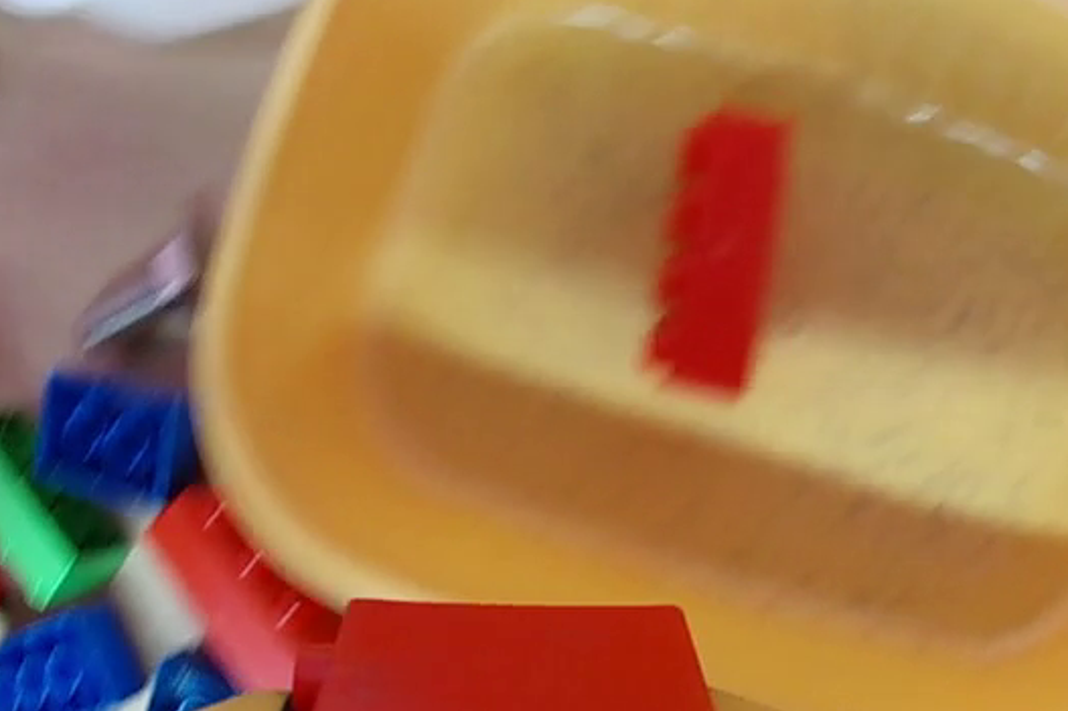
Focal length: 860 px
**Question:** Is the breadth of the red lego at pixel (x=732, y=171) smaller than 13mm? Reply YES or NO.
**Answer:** NO.

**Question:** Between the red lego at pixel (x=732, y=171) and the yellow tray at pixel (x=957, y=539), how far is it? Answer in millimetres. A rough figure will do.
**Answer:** Approximately 114mm.

